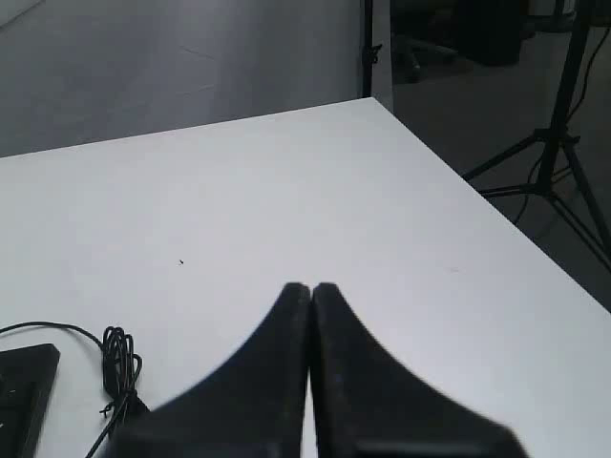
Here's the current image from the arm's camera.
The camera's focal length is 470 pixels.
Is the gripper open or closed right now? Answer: It looks closed, or very nearly so.
Find the distance between the spot at (475, 228) and the camera. [inches] Round it. Answer: 16in
Tell me how far it is between the spot at (475, 228) and the spot @ (558, 143). [inches] Round it. Answer: 34in
Work out how far the spot at (338, 185) is from the spot at (274, 337). [inches] Round it. Answer: 15in
Camera distance of the spot @ (558, 143), in inches? Round it. Answer: 44in
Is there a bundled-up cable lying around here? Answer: Yes, a coiled cable is lying at the lower left.
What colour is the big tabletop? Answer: White.
